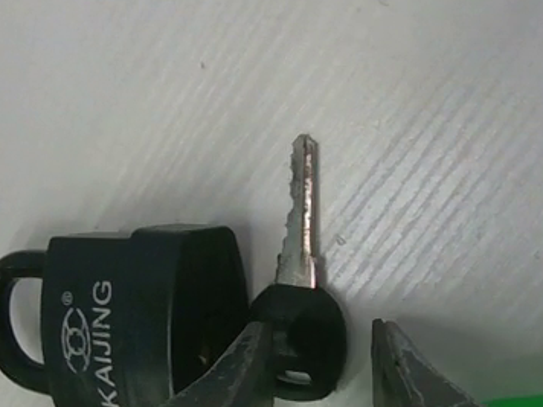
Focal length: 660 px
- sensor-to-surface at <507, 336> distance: 5.4 inches.
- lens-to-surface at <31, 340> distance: 8.2 inches.
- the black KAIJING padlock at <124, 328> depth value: 6.1 inches.
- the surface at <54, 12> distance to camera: 7.9 inches.
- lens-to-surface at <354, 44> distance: 6.0 inches.
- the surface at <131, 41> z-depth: 7.3 inches.
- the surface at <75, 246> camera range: 6.6 inches.
